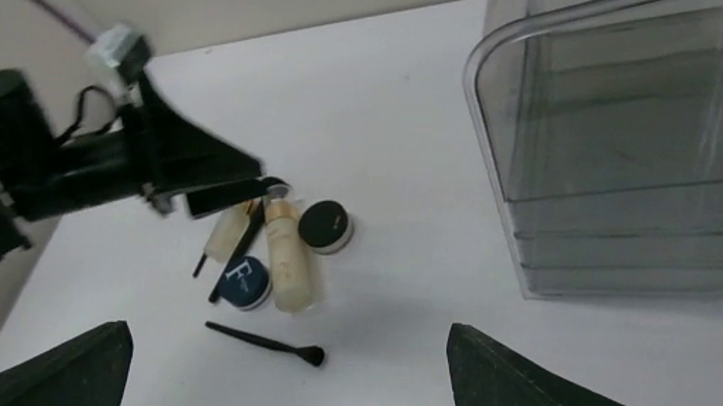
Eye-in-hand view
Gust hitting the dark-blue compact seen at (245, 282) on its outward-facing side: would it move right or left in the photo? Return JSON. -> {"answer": "right"}
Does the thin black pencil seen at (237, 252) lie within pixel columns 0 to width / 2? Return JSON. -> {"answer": "yes"}
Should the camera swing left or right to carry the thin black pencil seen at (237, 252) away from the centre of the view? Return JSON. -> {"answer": "right"}
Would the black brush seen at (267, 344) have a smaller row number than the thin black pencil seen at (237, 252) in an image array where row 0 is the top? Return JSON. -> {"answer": "no"}
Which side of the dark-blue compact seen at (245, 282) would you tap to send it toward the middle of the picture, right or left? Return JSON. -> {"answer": "left"}
